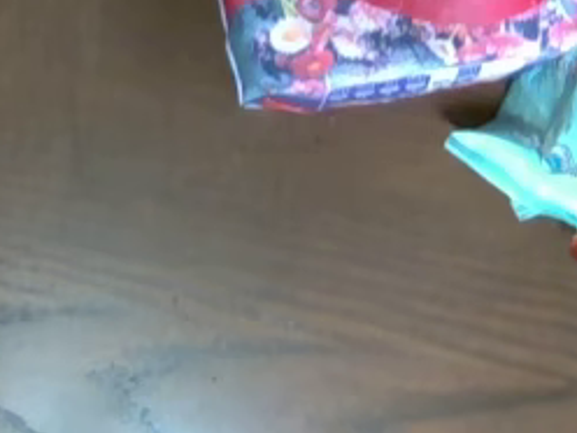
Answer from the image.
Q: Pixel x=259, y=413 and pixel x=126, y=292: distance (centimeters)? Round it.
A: 8
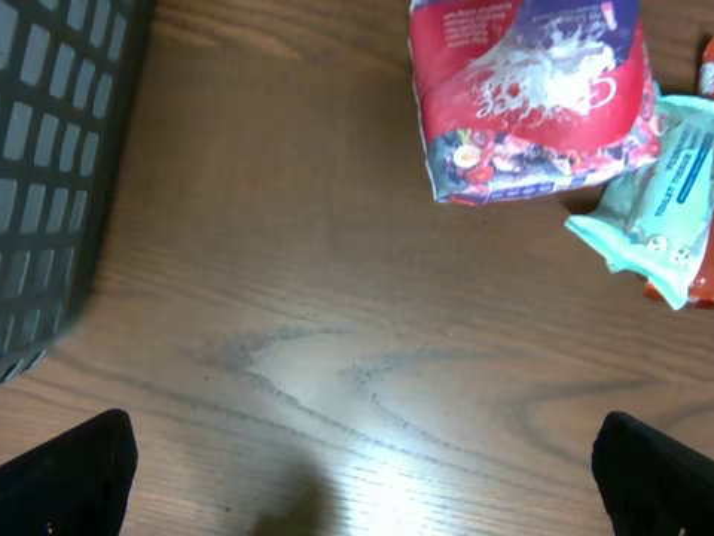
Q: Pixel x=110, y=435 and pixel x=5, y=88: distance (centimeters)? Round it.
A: 20
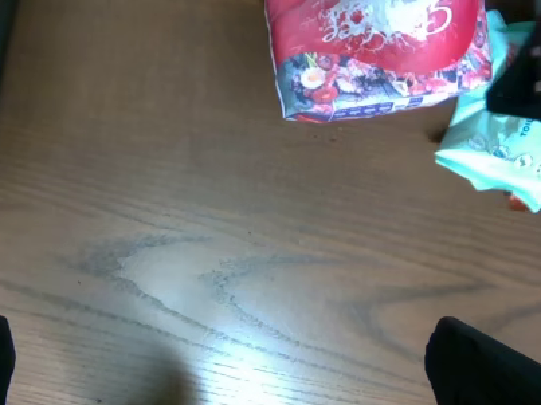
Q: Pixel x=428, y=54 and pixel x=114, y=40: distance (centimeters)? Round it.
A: 22
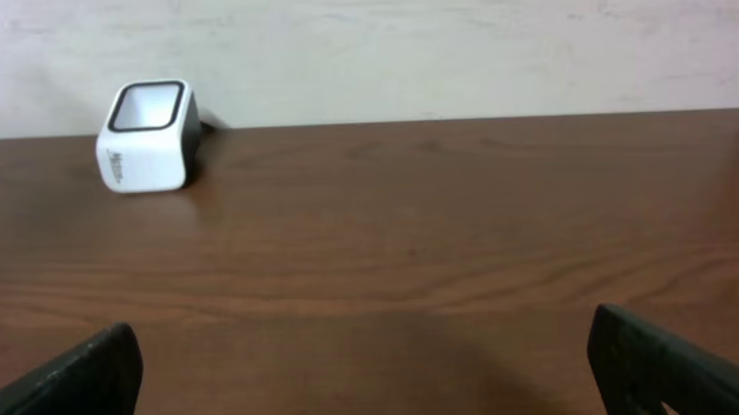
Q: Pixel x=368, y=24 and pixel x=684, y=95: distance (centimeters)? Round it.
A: 44
